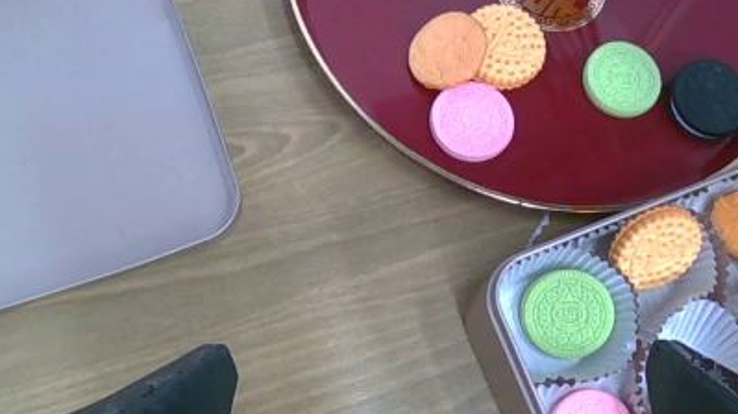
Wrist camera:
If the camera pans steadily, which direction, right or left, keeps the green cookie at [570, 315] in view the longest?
right

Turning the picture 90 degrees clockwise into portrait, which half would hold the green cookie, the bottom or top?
bottom

